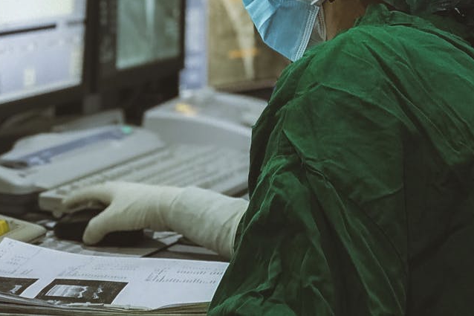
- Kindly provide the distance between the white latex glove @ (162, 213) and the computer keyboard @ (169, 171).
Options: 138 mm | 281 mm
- 281 mm
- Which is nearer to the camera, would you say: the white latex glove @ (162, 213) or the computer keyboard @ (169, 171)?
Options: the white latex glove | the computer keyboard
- the white latex glove
